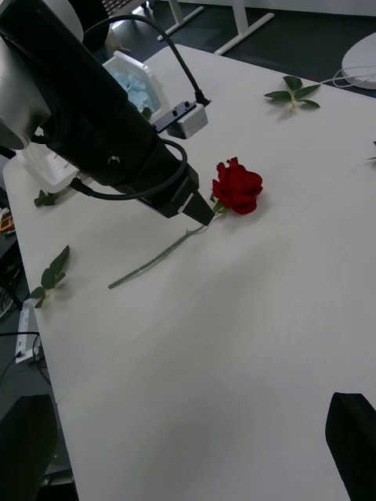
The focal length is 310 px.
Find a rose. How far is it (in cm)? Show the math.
Position in the image: (235, 186)
Endpoints: (218, 172), (256, 202)
Size in the image = sqrt((256 - 218)^2 + (202 - 172)^2) = 48 px
Real size: about 7.8 cm
Depth = focal length * real size / size in the image = 310 * 7.8 / 48 = 50.4 cm
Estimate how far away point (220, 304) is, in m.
0.43
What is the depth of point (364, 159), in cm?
47.5
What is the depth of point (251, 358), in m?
0.38
